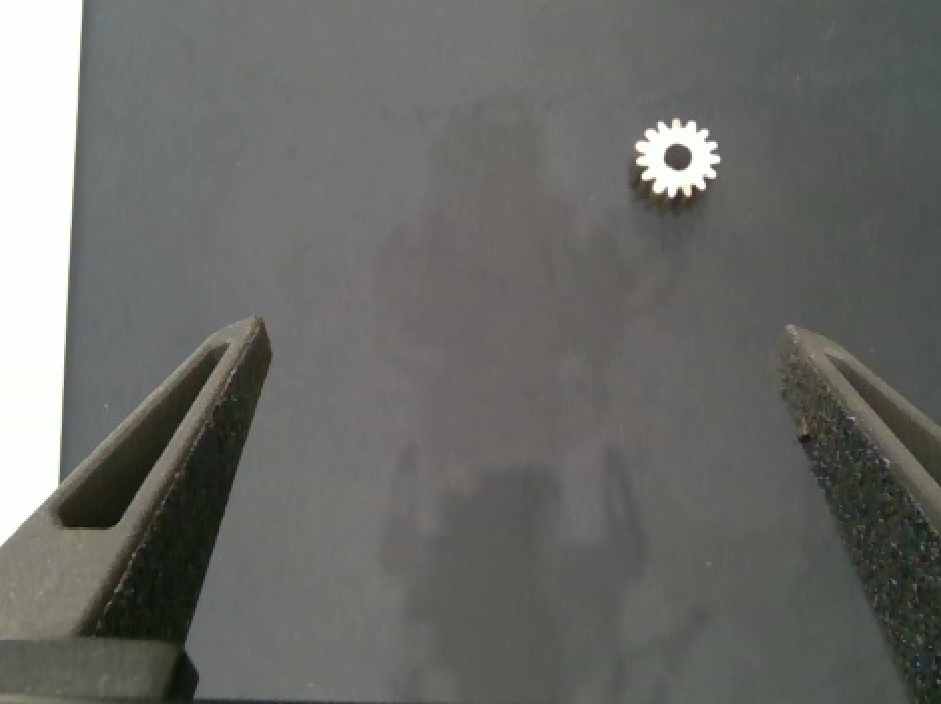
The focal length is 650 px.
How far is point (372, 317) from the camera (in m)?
0.363
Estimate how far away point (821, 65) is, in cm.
36.2
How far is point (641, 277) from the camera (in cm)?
35.4
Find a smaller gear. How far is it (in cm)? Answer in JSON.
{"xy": [679, 159], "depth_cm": 34.3}
